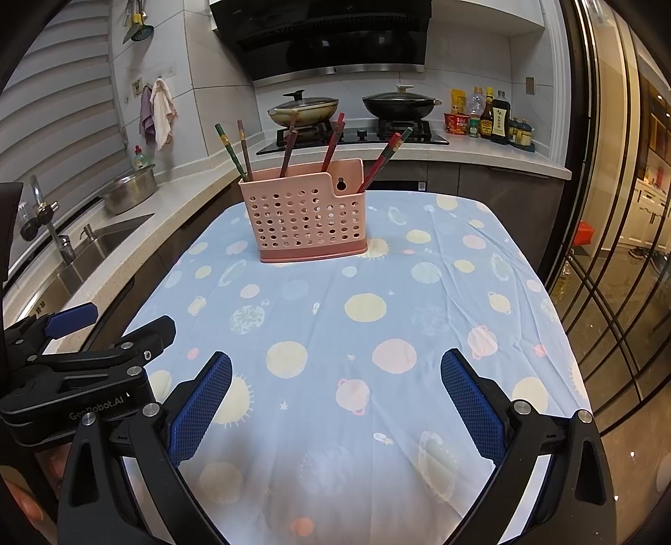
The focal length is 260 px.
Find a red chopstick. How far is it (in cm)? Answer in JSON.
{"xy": [334, 141], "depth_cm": 35.5}
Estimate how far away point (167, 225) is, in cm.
52.7
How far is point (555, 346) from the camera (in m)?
0.243
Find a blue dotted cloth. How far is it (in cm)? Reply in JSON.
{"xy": [336, 437], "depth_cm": 21.2}
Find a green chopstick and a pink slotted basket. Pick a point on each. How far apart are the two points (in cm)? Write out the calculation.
Green chopstick: at (220, 131), depth ~ 31.2 cm
Pink slotted basket: at (308, 214), depth ~ 37.6 cm
Offset in the image plane ~ 18.2 cm
Depth offset = 37.6 - 31.2 = 6.4 cm
Distance = sqrt(offset in the image plane**2 + depth offset**2) = sqrt(18.2**2 + 6.4**2) = 19.3 cm
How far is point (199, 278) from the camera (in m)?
0.416
